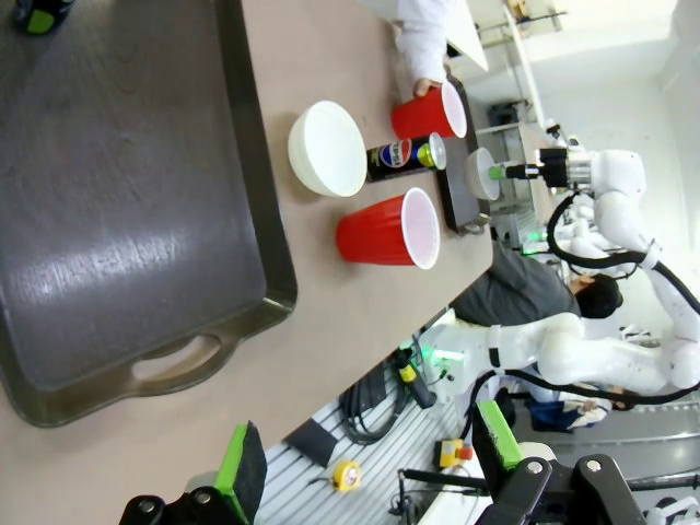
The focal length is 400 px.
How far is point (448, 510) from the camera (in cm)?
85.8
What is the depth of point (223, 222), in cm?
38.1
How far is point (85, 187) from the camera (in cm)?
26.1
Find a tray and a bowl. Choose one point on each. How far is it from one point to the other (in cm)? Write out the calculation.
Tray: pixel (144, 243), depth ~ 30.8 cm
Bowl: pixel (326, 152), depth ~ 45.7 cm
Gap across the image ~ 19.0 cm
Depth gap = 45.7 - 30.8 = 14.9 cm
Total distance = sqrt(gap across the image**2 + depth gap**2) = sqrt(19.0**2 + 14.9**2) = 24.1 cm
